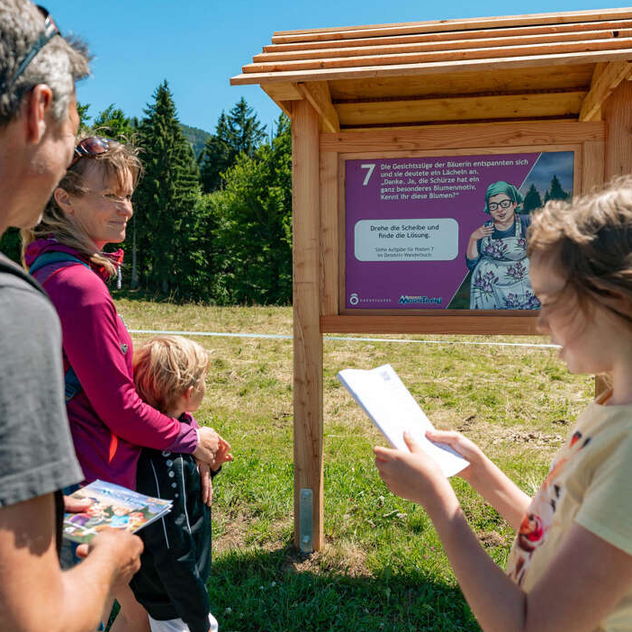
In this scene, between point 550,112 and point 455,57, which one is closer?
point 455,57

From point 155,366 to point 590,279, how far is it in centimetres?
156

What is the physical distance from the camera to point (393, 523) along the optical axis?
383cm

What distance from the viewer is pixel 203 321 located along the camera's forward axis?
47.2 ft

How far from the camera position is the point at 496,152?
3150 mm

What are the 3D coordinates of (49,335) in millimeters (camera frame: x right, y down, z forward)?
(-391, 28, 900)

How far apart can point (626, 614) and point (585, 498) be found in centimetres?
22

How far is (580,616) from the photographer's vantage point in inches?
39.3

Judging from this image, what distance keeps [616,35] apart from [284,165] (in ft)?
123

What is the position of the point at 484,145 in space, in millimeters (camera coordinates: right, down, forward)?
(878, -887, 3158)

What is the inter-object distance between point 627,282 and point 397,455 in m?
0.66

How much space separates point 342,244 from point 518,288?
96 centimetres

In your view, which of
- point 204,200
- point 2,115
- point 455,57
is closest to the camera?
point 2,115

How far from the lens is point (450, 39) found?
310 cm

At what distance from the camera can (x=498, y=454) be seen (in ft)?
17.2

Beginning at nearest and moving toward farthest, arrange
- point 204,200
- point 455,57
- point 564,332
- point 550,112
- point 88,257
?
point 564,332 → point 88,257 → point 455,57 → point 550,112 → point 204,200

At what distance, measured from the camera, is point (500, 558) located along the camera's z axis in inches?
133

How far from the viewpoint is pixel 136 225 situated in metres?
42.6

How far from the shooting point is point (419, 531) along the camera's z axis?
12.3ft

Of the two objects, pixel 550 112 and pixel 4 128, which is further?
pixel 550 112

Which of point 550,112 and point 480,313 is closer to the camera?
point 480,313

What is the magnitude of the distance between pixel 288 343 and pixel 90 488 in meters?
9.16

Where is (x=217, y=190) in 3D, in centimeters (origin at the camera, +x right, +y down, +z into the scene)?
(-954, -1216, 5913)
